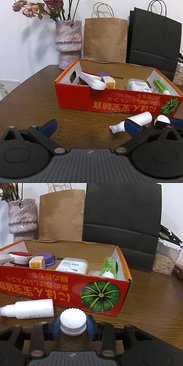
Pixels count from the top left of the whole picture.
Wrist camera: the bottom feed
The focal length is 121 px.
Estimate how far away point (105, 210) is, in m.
0.305
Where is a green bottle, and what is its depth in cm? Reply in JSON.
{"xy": [108, 266], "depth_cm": 22.1}
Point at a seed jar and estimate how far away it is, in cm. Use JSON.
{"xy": [165, 262], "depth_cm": 32.8}
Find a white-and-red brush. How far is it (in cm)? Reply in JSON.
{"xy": [4, 258], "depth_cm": 21.2}
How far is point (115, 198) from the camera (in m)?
0.275
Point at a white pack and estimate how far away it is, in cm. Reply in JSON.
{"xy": [73, 265], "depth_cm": 24.7}
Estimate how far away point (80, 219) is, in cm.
37.6
